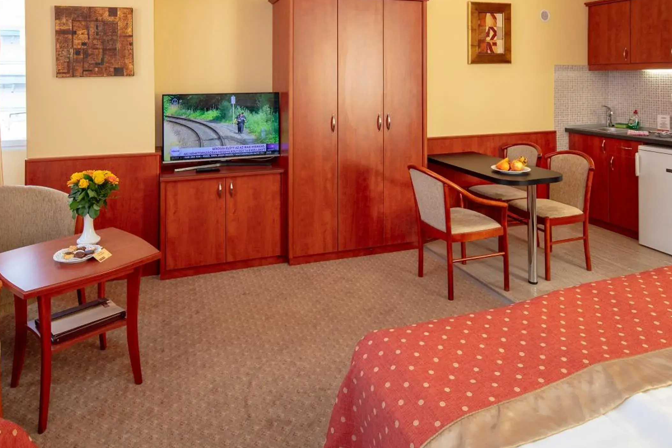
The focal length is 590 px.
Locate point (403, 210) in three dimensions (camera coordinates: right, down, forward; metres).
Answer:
(0.55, -0.11, 4.81)

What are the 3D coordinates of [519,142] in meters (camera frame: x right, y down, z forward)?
(1.71, -0.76, 5.45)

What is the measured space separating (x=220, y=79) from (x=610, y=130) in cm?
353

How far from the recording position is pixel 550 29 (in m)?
5.44

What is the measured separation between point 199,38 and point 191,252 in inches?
65.4

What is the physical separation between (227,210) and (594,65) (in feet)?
12.4

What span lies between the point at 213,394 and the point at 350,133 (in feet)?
8.03

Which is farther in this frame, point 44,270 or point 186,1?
point 186,1

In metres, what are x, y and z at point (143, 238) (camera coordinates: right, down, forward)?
(-1.43, 0.11, 4.38)

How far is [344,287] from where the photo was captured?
407 centimetres

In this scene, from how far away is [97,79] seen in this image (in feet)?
13.2

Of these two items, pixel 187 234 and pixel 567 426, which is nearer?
pixel 567 426

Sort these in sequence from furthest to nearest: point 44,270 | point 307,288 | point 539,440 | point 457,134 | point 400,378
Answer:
point 457,134
point 307,288
point 44,270
point 400,378
point 539,440

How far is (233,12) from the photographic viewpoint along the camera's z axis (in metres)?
4.56

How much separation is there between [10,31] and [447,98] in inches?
137

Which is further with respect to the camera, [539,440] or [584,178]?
[584,178]

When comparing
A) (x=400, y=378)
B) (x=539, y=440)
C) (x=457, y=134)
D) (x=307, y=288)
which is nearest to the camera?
(x=539, y=440)

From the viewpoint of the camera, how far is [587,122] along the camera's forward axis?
579cm

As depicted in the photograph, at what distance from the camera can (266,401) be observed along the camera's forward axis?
2.64 metres

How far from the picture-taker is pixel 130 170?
4.19m

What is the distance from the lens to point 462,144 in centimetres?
529

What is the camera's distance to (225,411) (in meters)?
2.57

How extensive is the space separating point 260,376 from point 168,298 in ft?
4.21
